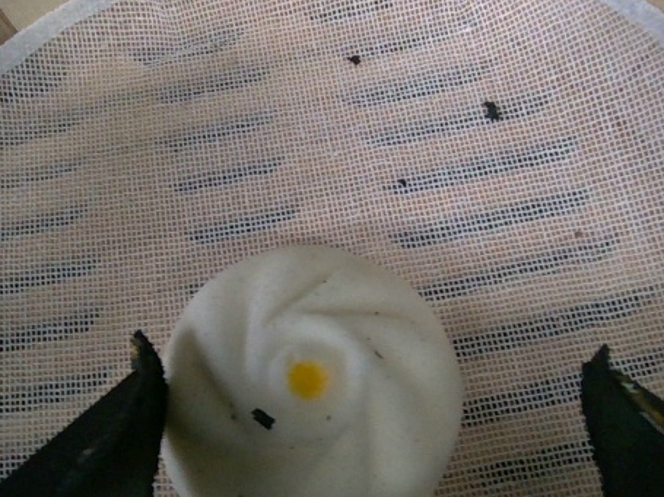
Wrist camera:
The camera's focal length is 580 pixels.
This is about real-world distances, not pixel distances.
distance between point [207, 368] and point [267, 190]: 0.060 m.
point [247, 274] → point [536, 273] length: 0.069 m.
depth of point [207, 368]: 0.093 m.
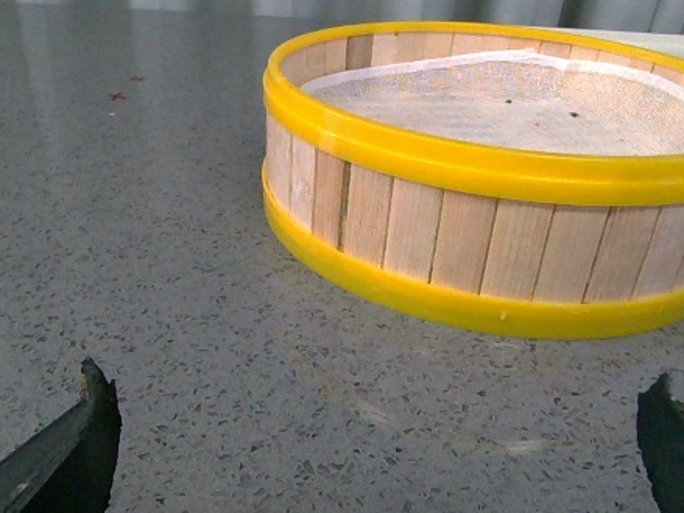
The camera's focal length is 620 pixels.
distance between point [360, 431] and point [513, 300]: 0.075 m.
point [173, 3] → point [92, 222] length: 0.544 m.
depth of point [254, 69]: 0.536 m.
